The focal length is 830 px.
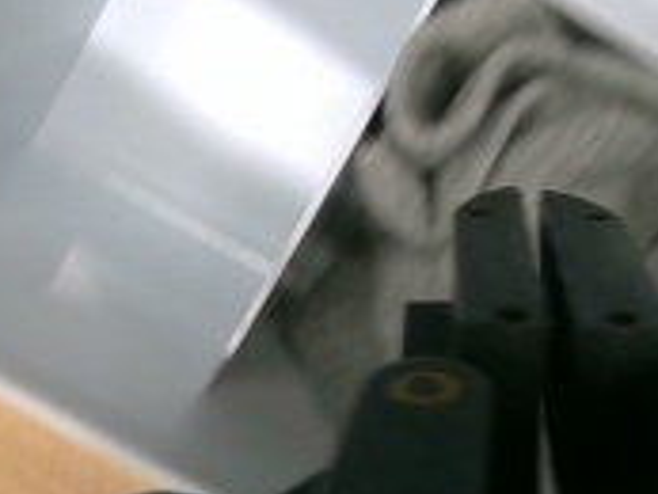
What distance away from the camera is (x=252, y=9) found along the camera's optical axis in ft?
0.56

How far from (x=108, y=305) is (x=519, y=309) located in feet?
0.26

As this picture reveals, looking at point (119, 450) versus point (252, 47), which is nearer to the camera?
point (119, 450)

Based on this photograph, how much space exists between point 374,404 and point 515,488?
0.02 metres

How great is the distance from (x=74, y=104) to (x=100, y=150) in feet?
0.04

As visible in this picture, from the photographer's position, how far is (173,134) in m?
0.18

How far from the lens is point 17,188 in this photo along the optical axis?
160 millimetres

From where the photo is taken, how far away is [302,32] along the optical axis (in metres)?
0.17

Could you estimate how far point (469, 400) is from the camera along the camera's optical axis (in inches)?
2.67

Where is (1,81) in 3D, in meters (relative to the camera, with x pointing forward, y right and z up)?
(0.156, -0.057, 0.029)

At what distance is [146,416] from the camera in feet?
0.37

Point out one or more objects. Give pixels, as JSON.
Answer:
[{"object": "crumpled grey cloth", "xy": [511, 89]}]

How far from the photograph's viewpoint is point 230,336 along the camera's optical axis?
0.481 ft

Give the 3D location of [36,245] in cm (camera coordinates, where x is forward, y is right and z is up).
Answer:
(14.4, -4.7, 0.0)

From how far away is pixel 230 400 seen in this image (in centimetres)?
12.8

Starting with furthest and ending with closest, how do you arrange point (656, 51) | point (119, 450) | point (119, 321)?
1. point (656, 51)
2. point (119, 321)
3. point (119, 450)

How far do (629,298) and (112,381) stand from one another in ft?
0.23

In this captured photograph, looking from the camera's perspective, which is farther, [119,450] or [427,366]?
[119,450]
